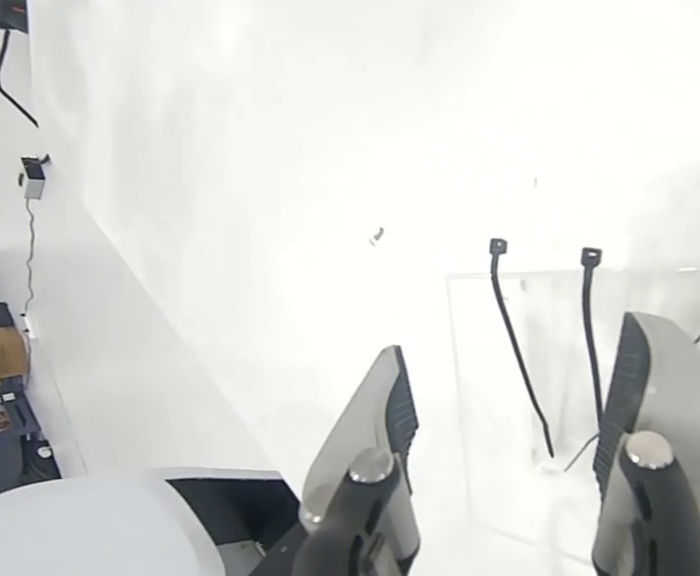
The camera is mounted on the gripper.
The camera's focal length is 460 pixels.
The range from the camera to pixel (x=304, y=43) is 26 cm.
The distance between the lens and pixel (x=47, y=433) is 458 cm.
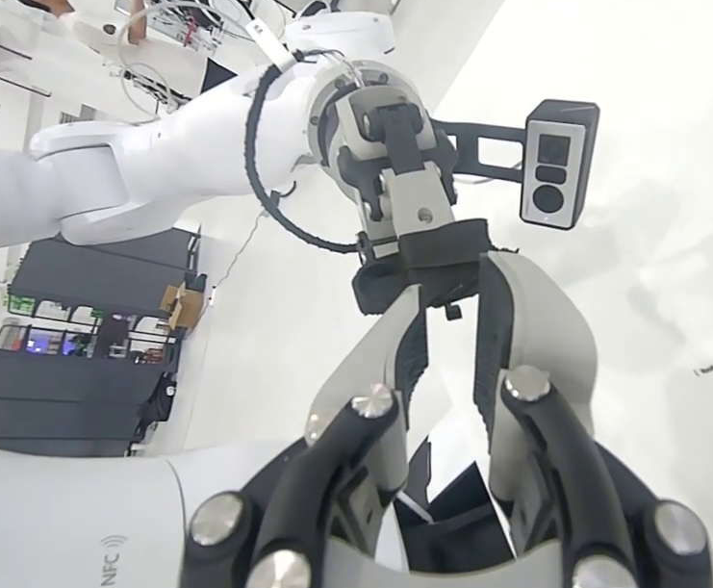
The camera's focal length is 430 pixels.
The range from the camera to pixel (x=11, y=330) is 434 cm.
The distance between the lens and pixel (x=212, y=332) is 429 cm.
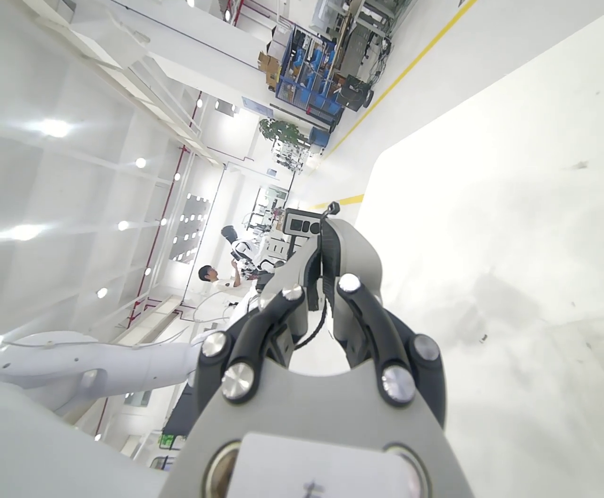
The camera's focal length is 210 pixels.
The range from the camera to pixel (x=550, y=227) is 22 cm.
The distance between the lens and pixel (x=223, y=52) is 388 cm.
